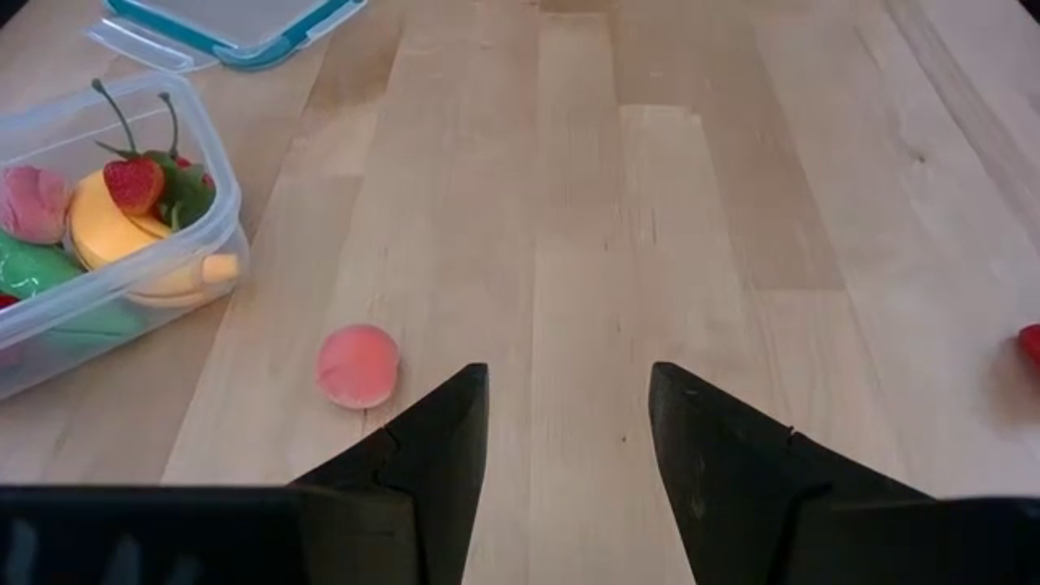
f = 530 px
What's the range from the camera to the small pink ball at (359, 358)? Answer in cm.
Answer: 20.0 cm
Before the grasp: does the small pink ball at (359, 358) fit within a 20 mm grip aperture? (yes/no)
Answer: no
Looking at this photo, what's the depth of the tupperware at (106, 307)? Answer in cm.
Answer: 20.5 cm
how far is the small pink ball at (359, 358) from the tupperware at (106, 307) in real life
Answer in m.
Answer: 0.104 m
